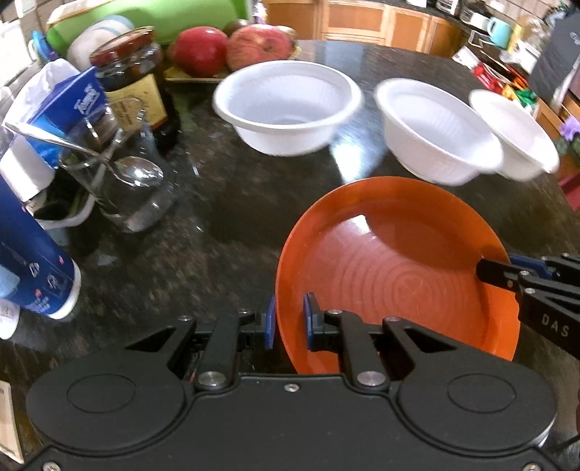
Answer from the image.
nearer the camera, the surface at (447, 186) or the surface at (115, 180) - The surface at (115, 180).
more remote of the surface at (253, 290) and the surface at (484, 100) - The surface at (484, 100).
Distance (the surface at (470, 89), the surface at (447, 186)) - 31.3 cm.
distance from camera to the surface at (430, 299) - 17.9 cm.
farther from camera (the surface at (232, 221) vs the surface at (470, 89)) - The surface at (470, 89).
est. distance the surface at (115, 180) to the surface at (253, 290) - 13.9 cm.
